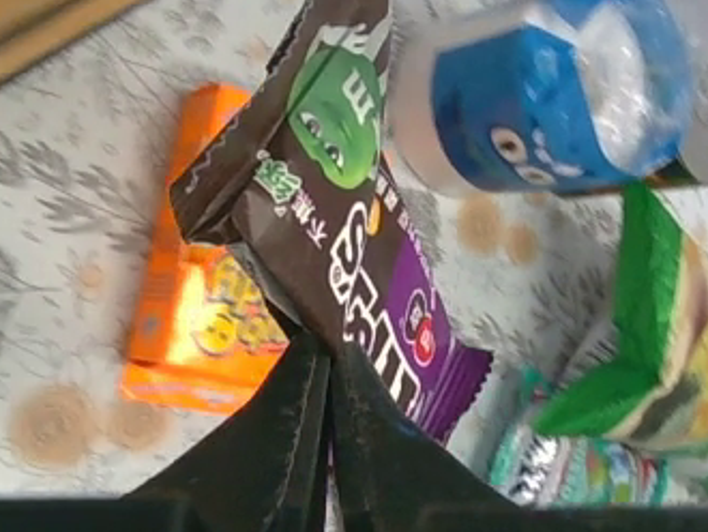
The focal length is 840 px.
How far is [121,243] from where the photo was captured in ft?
1.325

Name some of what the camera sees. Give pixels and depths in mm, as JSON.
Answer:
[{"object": "brown candy bag", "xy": [344, 189], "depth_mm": 137}]

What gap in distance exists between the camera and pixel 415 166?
0.506m

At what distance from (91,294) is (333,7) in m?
0.296

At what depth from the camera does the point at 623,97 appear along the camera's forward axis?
423mm

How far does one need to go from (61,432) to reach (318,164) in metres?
0.301

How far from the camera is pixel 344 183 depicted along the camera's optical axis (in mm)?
137

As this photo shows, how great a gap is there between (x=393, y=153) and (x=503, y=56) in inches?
3.98

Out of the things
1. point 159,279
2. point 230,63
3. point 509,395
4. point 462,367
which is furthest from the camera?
point 509,395

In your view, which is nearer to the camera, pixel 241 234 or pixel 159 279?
pixel 241 234

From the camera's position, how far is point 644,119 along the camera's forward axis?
43.1 centimetres

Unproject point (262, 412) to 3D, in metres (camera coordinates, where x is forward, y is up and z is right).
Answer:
(0.103, -0.018, -0.011)

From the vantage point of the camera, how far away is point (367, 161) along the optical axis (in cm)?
14.1

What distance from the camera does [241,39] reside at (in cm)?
44.3

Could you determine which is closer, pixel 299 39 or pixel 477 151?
pixel 299 39

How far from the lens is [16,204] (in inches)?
14.76

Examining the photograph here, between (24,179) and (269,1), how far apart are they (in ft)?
0.544

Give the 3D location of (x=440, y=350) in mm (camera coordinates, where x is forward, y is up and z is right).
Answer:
(179, -18, 18)
